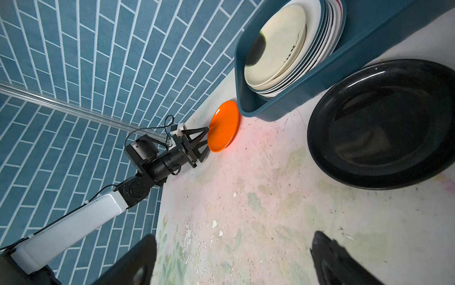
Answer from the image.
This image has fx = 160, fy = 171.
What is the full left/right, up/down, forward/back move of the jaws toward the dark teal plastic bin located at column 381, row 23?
Right: 16 centimetres, up: 12 centimetres, forward: 14 centimetres.
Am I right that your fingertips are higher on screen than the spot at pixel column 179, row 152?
No.
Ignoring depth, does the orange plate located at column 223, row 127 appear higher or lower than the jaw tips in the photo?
The orange plate located at column 223, row 127 is higher in the photo.
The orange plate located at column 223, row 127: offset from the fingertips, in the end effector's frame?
The gripper should go 2 centimetres to the left, 8 centimetres down and 40 centimetres forward.
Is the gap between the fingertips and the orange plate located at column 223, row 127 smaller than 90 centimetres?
Yes.
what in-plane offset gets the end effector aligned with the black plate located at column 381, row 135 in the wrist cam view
Right: 19 centimetres, up: 1 centimetre.
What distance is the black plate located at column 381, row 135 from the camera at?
Around 19 centimetres.
